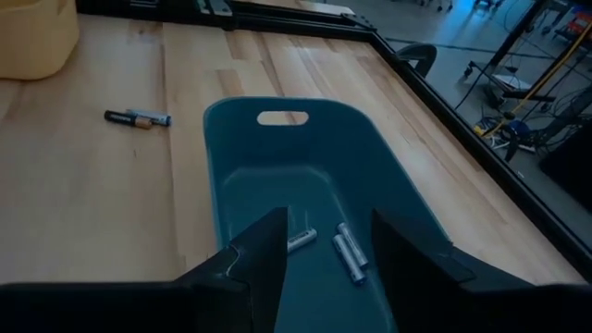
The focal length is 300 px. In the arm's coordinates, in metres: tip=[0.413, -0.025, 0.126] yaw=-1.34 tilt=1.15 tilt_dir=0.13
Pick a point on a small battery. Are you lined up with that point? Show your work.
Small battery: pixel (356, 274)
Where the gripper would land, going straight down: below the image
Error right in the image ≈ 0.064 m
Error up in the image ≈ 0.045 m
Image right, in the arm's axes = (cos(yaw), sin(yaw)) = (cos(-1.34), sin(-1.34)) = (0.229, -0.973)
Image up, in the arm's axes = (-sin(yaw), cos(yaw)) = (0.973, 0.229)
Move = error right * image right + error up * image up = 0.064 * (0.229, -0.973) + 0.045 * (0.973, 0.229) = (0.058, -0.052) m
New position = tip + move = (0.413, -0.025) + (0.058, -0.052) = (0.471, -0.077) m
Distance to move = sqrt(0.058^2 + (-0.052)^2) = 0.078 m
Lined up (within 0.02 m)? 0.078 >= 0.02, so no
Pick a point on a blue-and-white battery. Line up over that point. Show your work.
Blue-and-white battery: pixel (305, 237)
Where the gripper would land, going straight down: below the image
Error right in the image ≈ 0.023 m
Error up in the image ≈ 0.073 m
Image right, in the arm's axes = (cos(yaw), sin(yaw)) = (cos(-1.34), sin(-1.34)) = (0.229, -0.973)
Image up, in the arm's axes = (-sin(yaw), cos(yaw)) = (0.973, 0.229)
Move = error right * image right + error up * image up = 0.023 * (0.229, -0.973) + 0.073 * (0.973, 0.229) = (0.076, -0.006) m
New position = tip + move = (0.413, -0.025) + (0.076, -0.006) = (0.489, -0.031) m
Distance to move = sqrt(0.076^2 + (-0.006)^2) = 0.076 m
Lined up before moving (within 0.02 m)? 0.076 >= 0.02, so no
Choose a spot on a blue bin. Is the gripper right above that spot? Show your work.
Blue bin: pixel (319, 167)
Where the gripper would land, going straight down: below the image
Error right in the image ≈ 0.038 m
Error up in the image ≈ 0.154 m
Image right, in the arm's axes = (cos(yaw), sin(yaw)) = (cos(-1.34), sin(-1.34)) = (0.229, -0.973)
Image up, in the arm's axes = (-sin(yaw), cos(yaw)) = (0.973, 0.229)
Move = error right * image right + error up * image up = 0.038 * (0.229, -0.973) + 0.154 * (0.973, 0.229) = (0.159, -0.002) m
New position = tip + move = (0.413, -0.025) + (0.159, -0.002) = (0.572, -0.027) m
Distance to move = sqrt(0.159^2 + (-0.002)^2) = 0.159 m
Lined up (within 0.02 m)? 0.159 >= 0.02, so no
